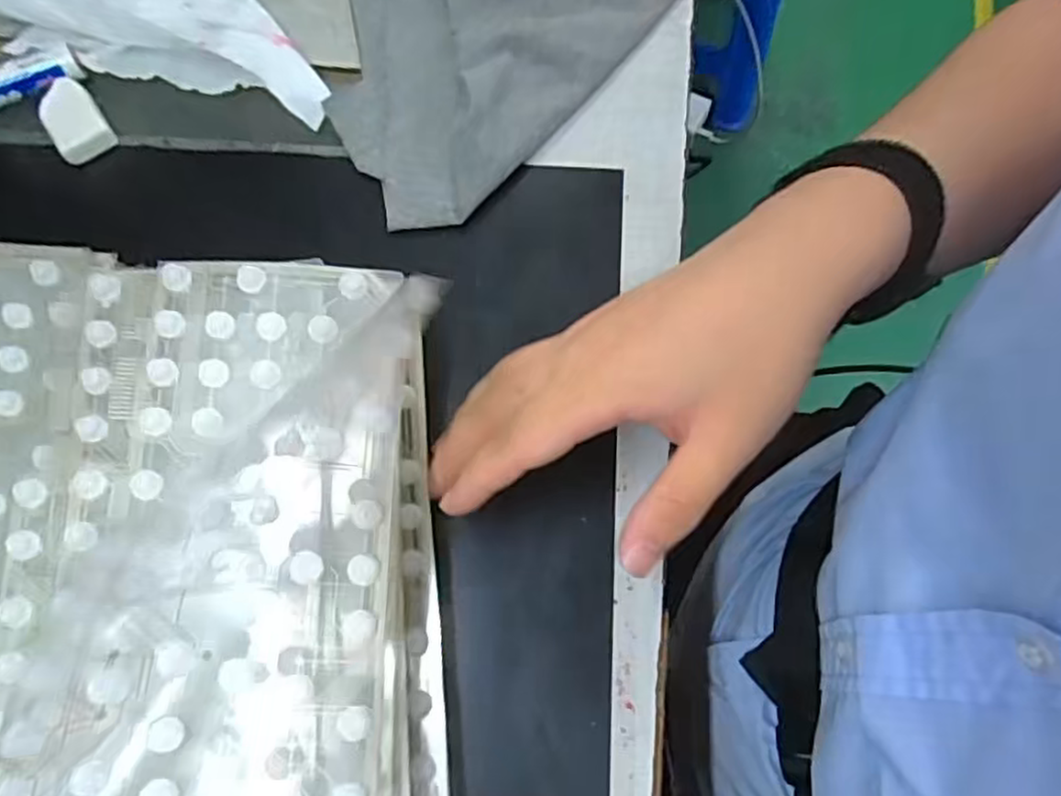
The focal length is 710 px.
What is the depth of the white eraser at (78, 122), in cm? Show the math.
Opposite edges: (50, 85), (96, 159)
Real size ≈ 4.2 cm
Size in pixels = √((96 − 50)² + (159 − 85)²) = 87 px
Distance = focal length × real size / size in pixels = 710 × 4.2 / 87 = 34.3 cm
